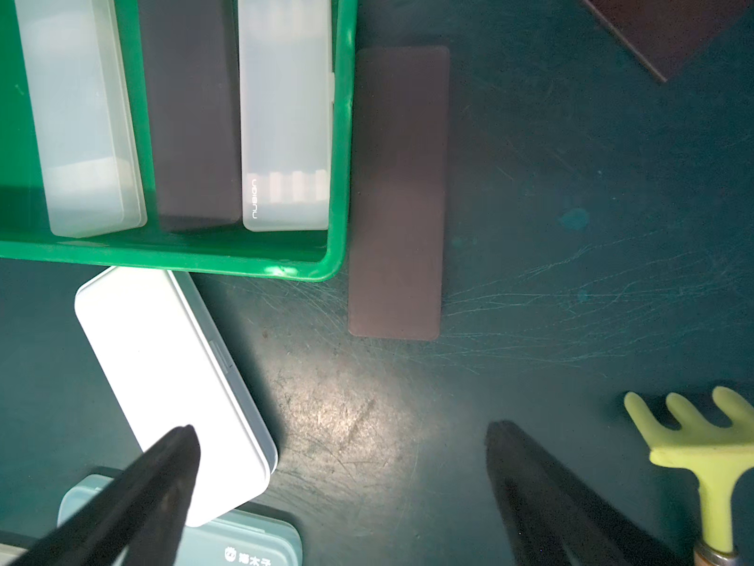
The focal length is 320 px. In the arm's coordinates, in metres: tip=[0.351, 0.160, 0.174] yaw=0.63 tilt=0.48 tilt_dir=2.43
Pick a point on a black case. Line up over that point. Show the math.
Black case: at (398, 197)
Where the gripper would land: (361, 338)
Error right in the picture ≈ 0.027 m
Error up in the picture ≈ 0.099 m
Picture right, in the arm's axes = (cos(yaw), sin(yaw)) = (cos(0.63), sin(0.63)) = (0.808, 0.589)
Picture up, in the arm's axes = (-sin(yaw), cos(yaw)) = (-0.589, 0.808)
Move = error right × picture right + error up × picture up = 0.027 × (0.808, 0.589) + 0.099 × (-0.589, 0.808) = (-0.036, 0.096) m
New position = tip + move = (0.351, 0.160) + (-0.036, 0.096) = (0.315, 0.256) m
Distance to move = √((-0.036)² + 0.096²) = 0.103 m
Lined up to begin with (within 0.02 m)? 0.103 ≥ 0.02, so no
